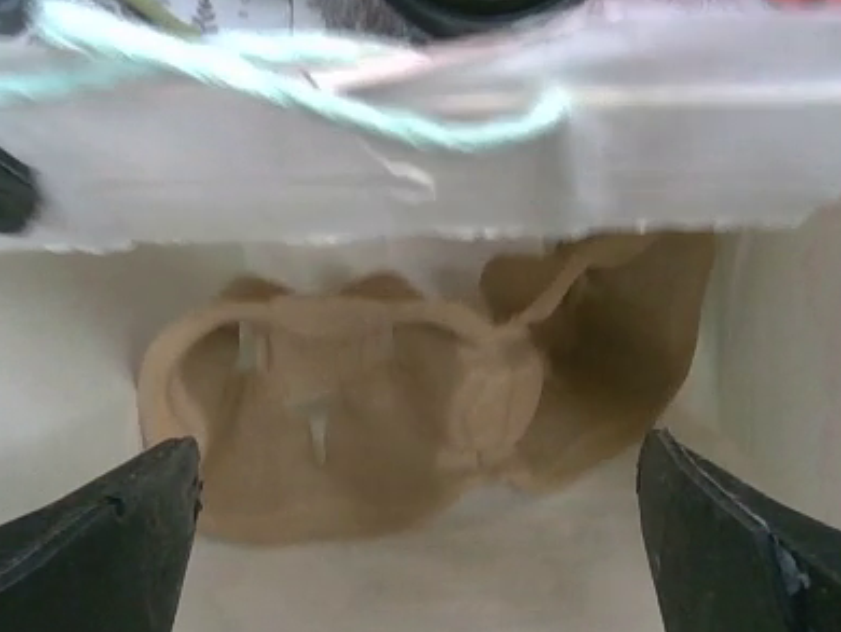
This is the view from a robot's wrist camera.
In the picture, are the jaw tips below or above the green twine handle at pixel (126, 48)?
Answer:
Below.
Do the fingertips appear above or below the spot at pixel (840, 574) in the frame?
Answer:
Above.
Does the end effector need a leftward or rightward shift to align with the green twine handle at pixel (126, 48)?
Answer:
Left.
